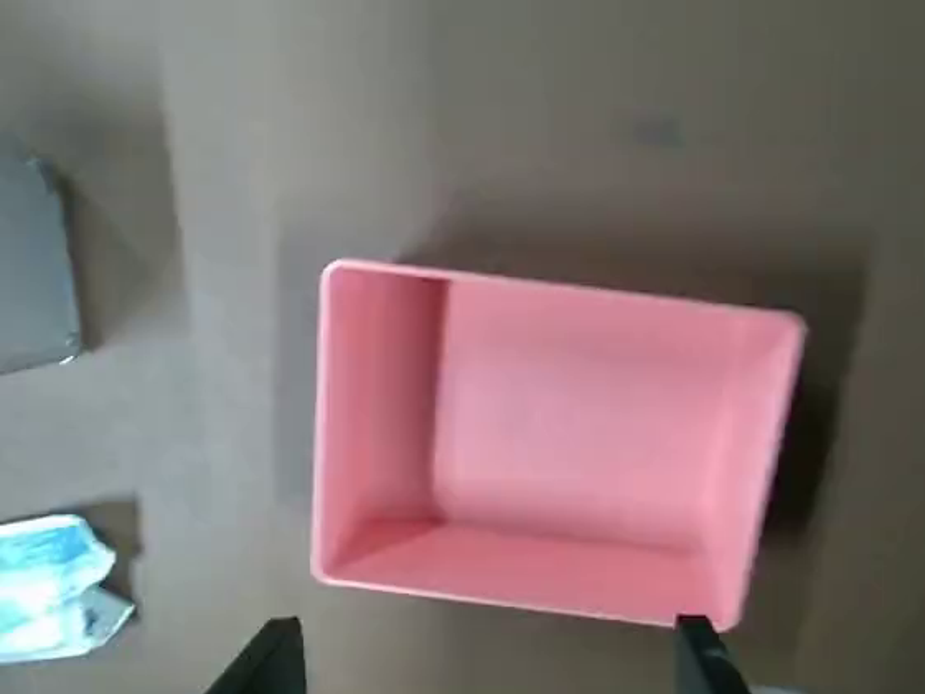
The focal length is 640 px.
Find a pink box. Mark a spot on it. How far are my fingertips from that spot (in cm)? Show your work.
Where the fingertips would meet: at (494, 622), depth ~ 15.6 cm
Pink box: at (536, 445), depth ~ 55.0 cm
Forward = object depth - fingertip depth = 55.0 - 15.6 = 39.4 cm
Right of the fingertips ~ 1.4 cm
Down from the fingertips ~ -1.4 cm
Total distance = sqrt(forward**2 + right**2 + down**2) = sqrt(39.4**2 + 1.4**2 + (-1.4)**2) = 39.4 cm
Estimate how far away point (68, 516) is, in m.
0.59
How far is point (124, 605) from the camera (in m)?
0.61
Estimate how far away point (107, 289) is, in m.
0.54
